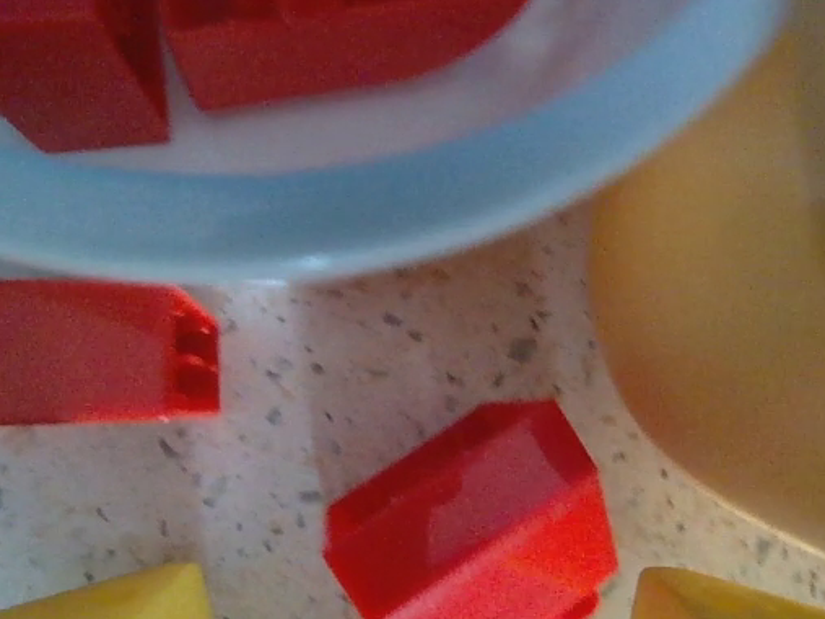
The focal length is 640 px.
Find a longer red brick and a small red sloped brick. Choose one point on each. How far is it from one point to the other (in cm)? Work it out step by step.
Longer red brick: at (46, 351), depth ≈ 6.6 cm
Small red sloped brick: at (467, 541), depth ≈ 7.1 cm
Gap across the image ≈ 4.9 cm
Depth gap = 7.1 - 6.6 = 0.5 cm
Total distance = √(gap across the image² + depth gap²) = √(4.9² + 0.5²) = 4.9 cm
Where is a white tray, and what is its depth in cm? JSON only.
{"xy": [298, 220], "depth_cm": 3.7}
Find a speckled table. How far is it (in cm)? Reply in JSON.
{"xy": [379, 351], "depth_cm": 10.2}
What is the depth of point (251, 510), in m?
0.10
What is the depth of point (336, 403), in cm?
10.1
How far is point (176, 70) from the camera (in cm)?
9.7
